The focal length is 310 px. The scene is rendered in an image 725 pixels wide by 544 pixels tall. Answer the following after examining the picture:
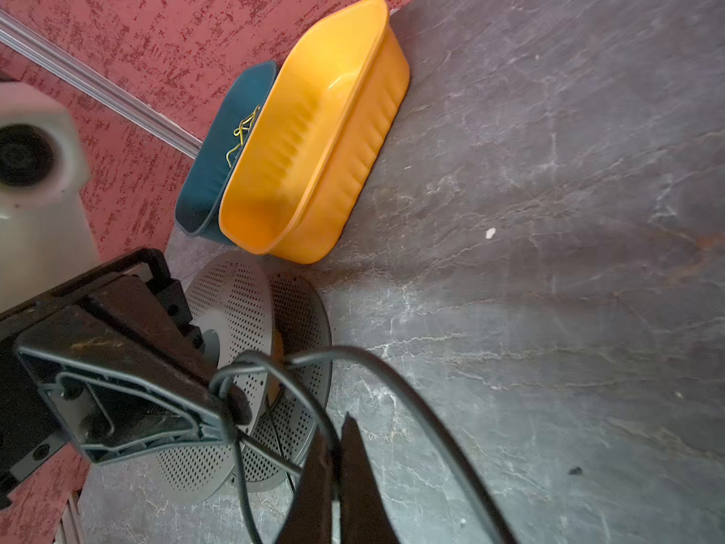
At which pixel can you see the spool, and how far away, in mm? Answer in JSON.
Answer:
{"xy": [230, 292], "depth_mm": 268}

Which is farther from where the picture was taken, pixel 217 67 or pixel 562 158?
pixel 217 67

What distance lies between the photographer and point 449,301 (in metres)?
0.218

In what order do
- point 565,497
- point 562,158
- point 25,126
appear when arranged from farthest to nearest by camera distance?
1. point 562,158
2. point 565,497
3. point 25,126

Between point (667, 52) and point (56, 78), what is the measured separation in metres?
0.868

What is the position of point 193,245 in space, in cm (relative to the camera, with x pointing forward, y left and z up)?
(53.1, 31.1, 4.6)

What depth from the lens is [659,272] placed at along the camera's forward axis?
16.2 cm

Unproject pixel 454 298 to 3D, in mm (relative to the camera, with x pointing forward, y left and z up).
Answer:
(216, -61, -17)

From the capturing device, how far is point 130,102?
603 millimetres

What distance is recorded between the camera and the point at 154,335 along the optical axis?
0.112 meters

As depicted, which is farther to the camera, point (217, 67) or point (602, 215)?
point (217, 67)

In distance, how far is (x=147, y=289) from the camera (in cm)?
12.9

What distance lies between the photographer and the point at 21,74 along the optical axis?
1.603 ft

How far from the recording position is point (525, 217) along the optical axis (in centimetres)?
20.6

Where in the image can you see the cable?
[343,349]

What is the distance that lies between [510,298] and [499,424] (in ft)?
0.222

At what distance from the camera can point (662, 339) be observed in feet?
0.508

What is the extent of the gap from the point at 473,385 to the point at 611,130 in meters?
0.161

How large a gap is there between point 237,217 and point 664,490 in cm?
37.0
